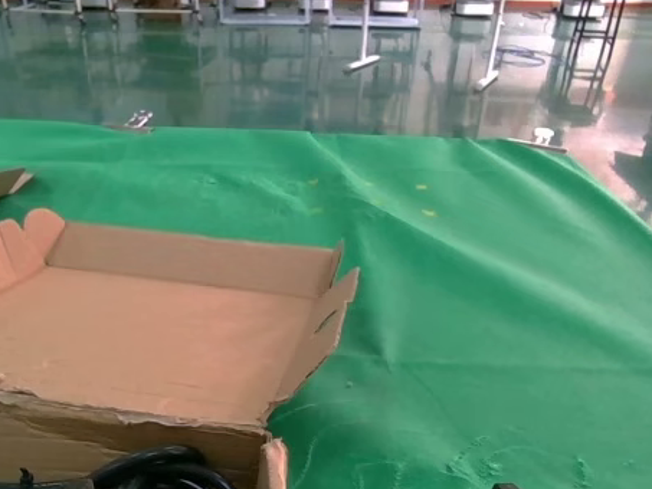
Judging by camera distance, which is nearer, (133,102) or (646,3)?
(133,102)

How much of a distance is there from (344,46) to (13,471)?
13.607ft

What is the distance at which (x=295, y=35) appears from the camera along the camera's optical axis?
437.3 cm

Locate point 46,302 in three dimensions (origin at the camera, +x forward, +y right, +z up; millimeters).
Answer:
(382, -198, -41)

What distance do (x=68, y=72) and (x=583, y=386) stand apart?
3.89 metres

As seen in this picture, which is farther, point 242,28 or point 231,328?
point 242,28

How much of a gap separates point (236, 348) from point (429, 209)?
28.3 centimetres

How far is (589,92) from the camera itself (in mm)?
3350

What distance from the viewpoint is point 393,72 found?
142.94 inches

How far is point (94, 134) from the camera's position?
27.59 inches

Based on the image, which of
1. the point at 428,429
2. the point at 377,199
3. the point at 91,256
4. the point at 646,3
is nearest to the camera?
the point at 428,429

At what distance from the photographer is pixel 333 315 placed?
324mm

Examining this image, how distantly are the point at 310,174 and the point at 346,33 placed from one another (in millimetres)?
4111

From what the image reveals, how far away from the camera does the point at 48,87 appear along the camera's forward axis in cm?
331.6

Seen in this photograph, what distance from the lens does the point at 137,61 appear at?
381.1cm

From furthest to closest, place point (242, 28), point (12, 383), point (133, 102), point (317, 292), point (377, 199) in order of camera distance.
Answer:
point (242, 28) → point (133, 102) → point (377, 199) → point (317, 292) → point (12, 383)

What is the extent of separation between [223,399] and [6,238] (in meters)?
0.23

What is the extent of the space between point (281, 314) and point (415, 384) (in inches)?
3.98

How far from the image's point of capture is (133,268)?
0.44 meters

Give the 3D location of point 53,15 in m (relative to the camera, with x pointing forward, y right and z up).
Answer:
(4.943, -2.456, 2.080)

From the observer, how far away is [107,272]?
1.430 ft

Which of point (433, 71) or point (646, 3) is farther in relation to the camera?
point (646, 3)

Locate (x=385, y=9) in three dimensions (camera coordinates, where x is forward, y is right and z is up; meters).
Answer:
(4.556, 0.457, 1.851)
